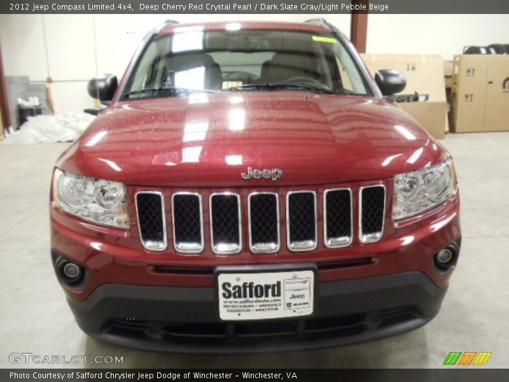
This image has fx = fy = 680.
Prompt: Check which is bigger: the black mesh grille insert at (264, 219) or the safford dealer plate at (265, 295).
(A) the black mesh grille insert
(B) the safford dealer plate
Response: B

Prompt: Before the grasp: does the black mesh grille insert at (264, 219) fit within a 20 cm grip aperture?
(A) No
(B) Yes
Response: B

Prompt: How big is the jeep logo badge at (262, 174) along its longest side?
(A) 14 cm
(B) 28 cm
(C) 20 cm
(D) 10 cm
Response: A

